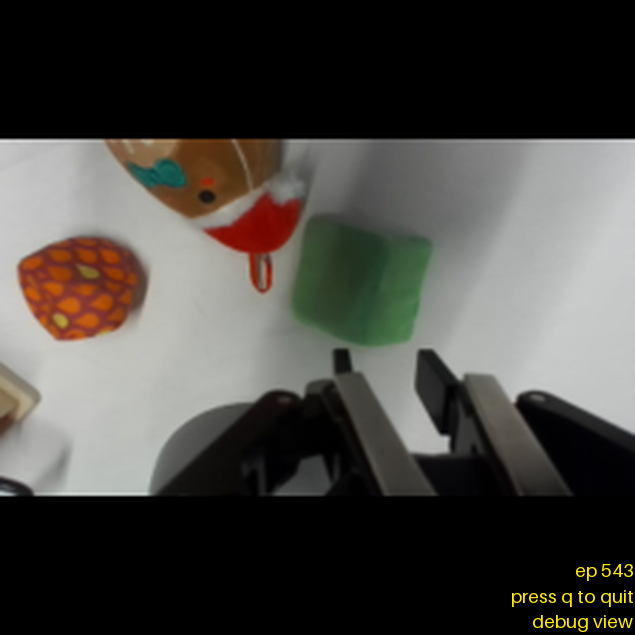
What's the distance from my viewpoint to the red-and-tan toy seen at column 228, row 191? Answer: 190 mm.
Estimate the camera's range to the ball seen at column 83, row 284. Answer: 213 mm.
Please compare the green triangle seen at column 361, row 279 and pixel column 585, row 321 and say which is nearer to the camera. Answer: The green triangle seen at column 361, row 279.
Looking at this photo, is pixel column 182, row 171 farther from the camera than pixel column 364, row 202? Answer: No.
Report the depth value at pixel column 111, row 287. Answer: 224 mm.
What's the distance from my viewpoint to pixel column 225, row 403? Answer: 293 mm.
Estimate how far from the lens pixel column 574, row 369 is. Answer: 310 mm.
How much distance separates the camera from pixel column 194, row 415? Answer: 294 mm.
